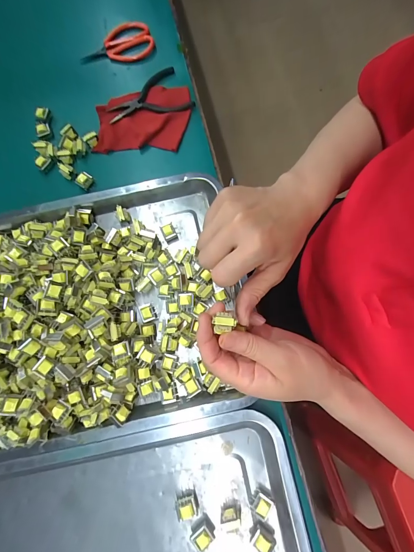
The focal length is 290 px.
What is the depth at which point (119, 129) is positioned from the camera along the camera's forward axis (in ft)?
1.339

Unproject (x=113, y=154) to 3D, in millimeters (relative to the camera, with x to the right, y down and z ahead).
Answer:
(-132, -172, 404)

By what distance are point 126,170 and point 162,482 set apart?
38.9 centimetres

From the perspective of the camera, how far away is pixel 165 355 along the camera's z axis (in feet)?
1.058

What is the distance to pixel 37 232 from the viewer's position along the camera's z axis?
1.137 ft

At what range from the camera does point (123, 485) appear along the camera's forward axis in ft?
0.983

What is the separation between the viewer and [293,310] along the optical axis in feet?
1.353

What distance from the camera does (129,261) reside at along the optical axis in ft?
1.124

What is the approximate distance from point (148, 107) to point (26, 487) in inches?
19.33

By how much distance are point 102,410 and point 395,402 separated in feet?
0.873

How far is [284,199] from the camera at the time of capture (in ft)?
0.820

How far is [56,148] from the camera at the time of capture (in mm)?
396

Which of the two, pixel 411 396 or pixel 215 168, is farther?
pixel 215 168

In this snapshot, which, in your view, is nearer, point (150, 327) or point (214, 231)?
point (214, 231)

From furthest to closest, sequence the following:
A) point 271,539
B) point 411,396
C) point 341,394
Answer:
point 271,539, point 341,394, point 411,396

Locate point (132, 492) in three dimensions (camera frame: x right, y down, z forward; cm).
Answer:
(-7.8, 22.7, 29.8)

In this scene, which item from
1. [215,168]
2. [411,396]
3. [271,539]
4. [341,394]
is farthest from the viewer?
[215,168]

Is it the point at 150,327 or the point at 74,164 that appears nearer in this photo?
the point at 150,327

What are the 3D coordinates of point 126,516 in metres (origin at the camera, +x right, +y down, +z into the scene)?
(-0.083, 0.247, 0.293)

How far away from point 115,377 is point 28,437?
104 mm

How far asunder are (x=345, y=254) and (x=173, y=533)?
0.323 m

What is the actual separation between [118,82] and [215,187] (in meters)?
0.290

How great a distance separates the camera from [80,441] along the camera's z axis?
0.294 m
